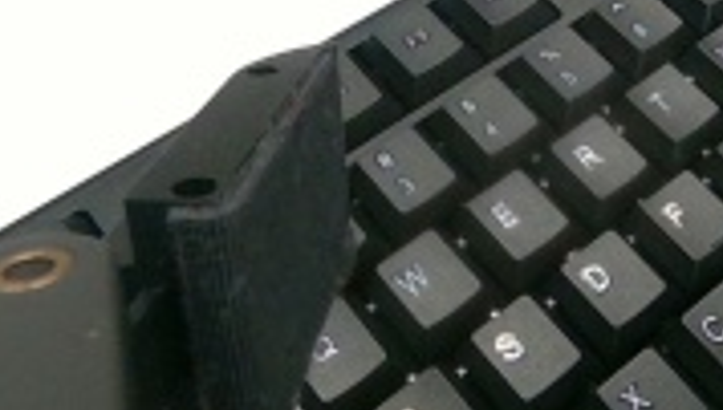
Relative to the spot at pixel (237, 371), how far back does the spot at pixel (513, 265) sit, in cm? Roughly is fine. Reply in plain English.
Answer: My estimate is 6 cm.
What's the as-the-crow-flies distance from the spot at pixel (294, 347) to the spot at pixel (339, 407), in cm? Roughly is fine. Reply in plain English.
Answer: That's roughly 4 cm.
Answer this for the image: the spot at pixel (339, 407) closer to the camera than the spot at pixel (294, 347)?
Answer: No
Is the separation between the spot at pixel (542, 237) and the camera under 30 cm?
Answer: Yes
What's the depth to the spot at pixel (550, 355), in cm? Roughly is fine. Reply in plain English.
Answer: The camera is 14 cm from the spot at pixel (550, 355).
